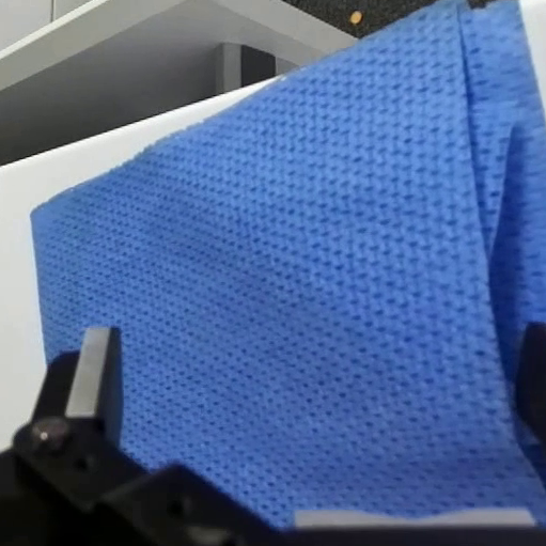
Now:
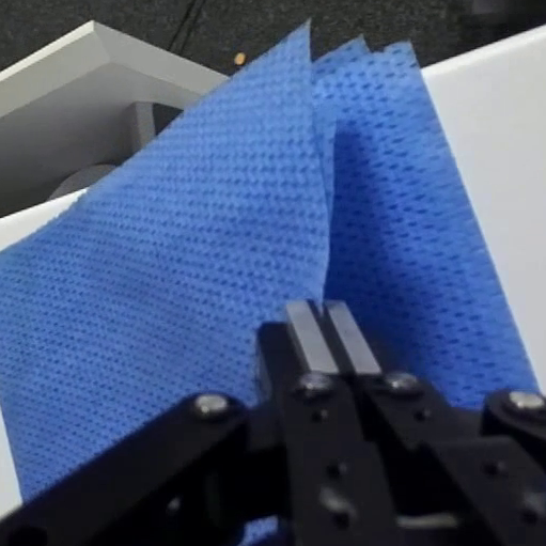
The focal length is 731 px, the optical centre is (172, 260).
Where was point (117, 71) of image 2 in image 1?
[205, 6]
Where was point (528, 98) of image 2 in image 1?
out of view
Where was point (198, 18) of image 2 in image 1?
out of view
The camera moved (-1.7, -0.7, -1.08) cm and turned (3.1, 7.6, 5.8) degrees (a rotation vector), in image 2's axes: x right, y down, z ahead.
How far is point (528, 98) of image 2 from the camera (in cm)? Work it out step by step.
Match in image 1: out of view, so can't triangulate
Estimated depth ≈ 18.2 cm
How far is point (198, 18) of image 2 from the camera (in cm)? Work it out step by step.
Match in image 1: out of view, so can't triangulate
Estimated depth ≈ 141.4 cm
